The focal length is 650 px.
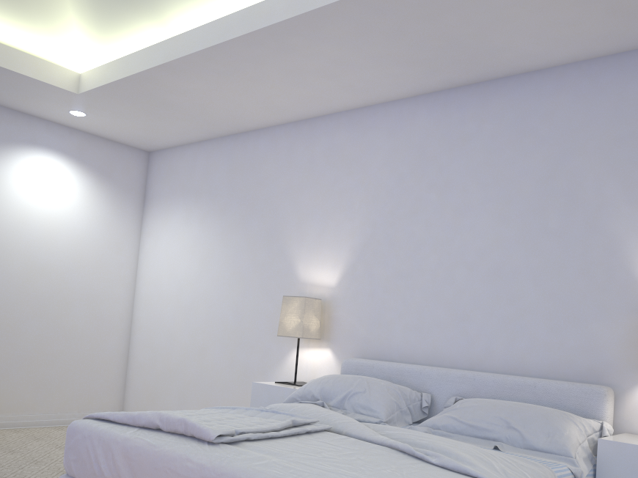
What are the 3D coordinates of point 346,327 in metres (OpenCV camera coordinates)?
(0.18, 0.58, 4.27)

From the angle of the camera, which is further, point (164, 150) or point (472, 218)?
point (164, 150)

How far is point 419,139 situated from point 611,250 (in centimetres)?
137

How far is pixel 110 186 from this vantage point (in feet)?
18.9

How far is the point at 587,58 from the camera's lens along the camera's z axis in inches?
139

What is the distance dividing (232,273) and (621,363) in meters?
2.91

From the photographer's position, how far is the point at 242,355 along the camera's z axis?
15.9ft

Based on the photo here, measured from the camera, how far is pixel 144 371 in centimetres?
562

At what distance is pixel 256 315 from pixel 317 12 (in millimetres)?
2343

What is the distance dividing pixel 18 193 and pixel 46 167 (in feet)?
1.07

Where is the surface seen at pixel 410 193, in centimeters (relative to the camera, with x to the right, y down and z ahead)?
(57, -28, 412)

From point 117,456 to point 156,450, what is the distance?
212mm

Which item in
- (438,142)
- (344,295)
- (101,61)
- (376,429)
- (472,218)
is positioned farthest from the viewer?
(101,61)

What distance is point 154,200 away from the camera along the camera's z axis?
5.92 m

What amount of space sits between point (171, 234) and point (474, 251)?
290 centimetres

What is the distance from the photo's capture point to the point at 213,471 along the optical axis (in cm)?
201

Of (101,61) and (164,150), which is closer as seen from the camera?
(101,61)

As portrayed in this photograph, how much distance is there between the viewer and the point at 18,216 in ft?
16.8

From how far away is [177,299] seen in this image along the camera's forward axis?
548 centimetres

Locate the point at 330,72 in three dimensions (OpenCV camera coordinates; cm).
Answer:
(7, -99, 395)

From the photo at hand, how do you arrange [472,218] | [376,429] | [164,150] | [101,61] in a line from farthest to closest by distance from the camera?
[164,150], [101,61], [472,218], [376,429]

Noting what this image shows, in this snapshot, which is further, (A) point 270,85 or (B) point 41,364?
(B) point 41,364

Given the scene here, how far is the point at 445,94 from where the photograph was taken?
407 centimetres
